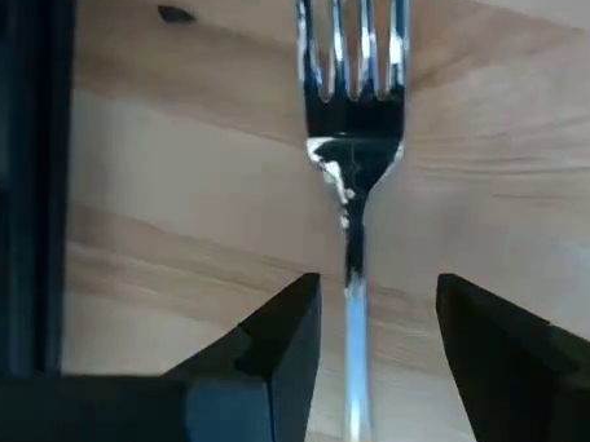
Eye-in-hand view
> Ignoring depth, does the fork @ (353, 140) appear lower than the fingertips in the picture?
No.
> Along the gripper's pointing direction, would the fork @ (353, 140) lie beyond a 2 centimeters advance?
No.
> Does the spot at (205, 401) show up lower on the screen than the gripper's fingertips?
Yes.
